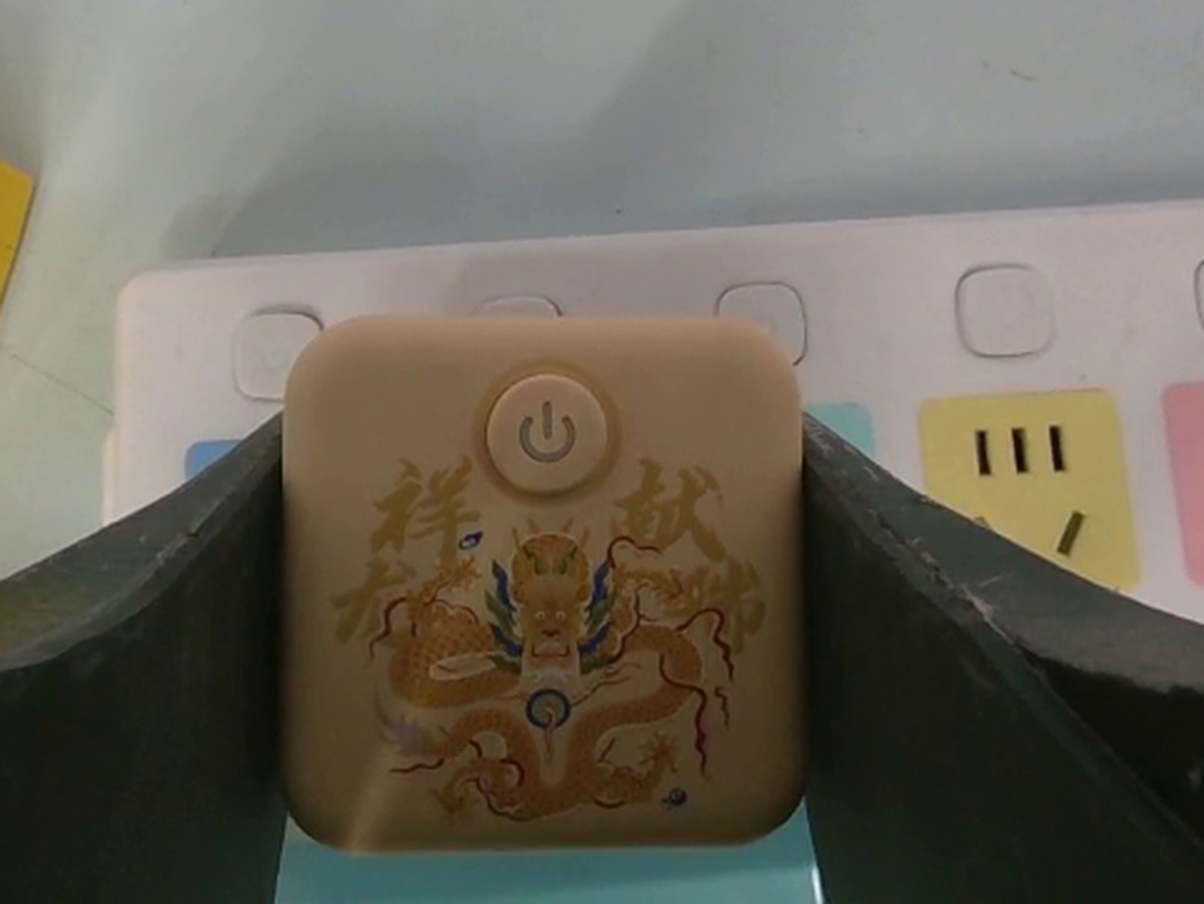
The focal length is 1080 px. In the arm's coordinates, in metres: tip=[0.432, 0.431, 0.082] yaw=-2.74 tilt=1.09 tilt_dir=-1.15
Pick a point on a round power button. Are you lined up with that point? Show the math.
Round power button: at (548, 428)
Spot straight below the gripper: (542, 432)
Error right in the image ~ 0.002 m
Error up in the image ~ -0.003 m
Image right, in the arm's axes = (cos(yaw), sin(yaw)) = (cos(-2.74), sin(-2.74)) = (-0.920, -0.391)
Image up, in the arm's axes = (-sin(yaw), cos(yaw)) = (0.391, -0.920)
Move = error right * image right + error up * image up = 0.002 * (-0.920, -0.391) + (-0.003) * (0.391, -0.920) = (-0.003, 0.002) m
New position = tip + move = (0.432, 0.431) + (-0.003, 0.002) = (0.429, 0.433) m
Length of the move = sqrt((-0.003)**2 + 0.002**2) = 0.004 m
Lined up (within 0.02 m)? 0.004 < 0.02, so yes
